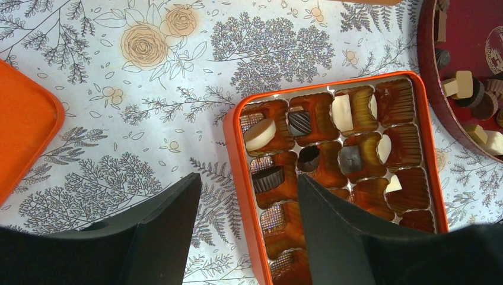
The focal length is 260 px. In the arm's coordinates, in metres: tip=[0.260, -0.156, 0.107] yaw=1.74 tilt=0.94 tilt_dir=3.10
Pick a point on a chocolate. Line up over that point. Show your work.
Chocolate: pixel (267, 178)
Where the gripper would land: (222, 168)
Gap right in the picture ≈ 0.037 m
Gap up in the picture ≈ -0.007 m
Picture right, in the arm's axes = (cos(yaw), sin(yaw)) = (cos(1.74), sin(1.74)) = (-0.168, 0.986)
Picture up, in the arm's axes = (-sin(yaw), cos(yaw)) = (-0.986, -0.168)
Move = gap right × picture right + gap up × picture up = 0.037 × (-0.168, 0.986) + (-0.007) × (-0.986, -0.168) = (0.001, 0.038) m
Goal = tip + move = (0.260, -0.156) + (0.001, 0.038) = (0.261, -0.118) m
Length of the move = √(0.001² + 0.038²) = 0.038 m
Lined up before the move (within 0.02 m)? 0.038 ≥ 0.02, so no
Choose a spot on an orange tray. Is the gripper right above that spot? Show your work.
Orange tray: pixel (32, 112)
Where the gripper would land: (222, 168)
Gap right in the picture ≈ -0.153 m
Gap up in the picture ≈ 0.047 m
Picture right, in the arm's axes = (cos(yaw), sin(yaw)) = (cos(1.74), sin(1.74)) = (-0.168, 0.986)
Picture up, in the arm's axes = (-sin(yaw), cos(yaw)) = (-0.986, -0.168)
Move = gap right × picture right + gap up × picture up = -0.153 × (-0.168, 0.986) + 0.047 × (-0.986, -0.168) = (-0.021, -0.159) m
Goal = tip + move = (0.260, -0.156) + (-0.021, -0.159) = (0.239, -0.315) m
Length of the move = √((-0.021)² + (-0.159)²) = 0.160 m
Lined up (within 0.02 m)? 0.160 ≥ 0.02, so no
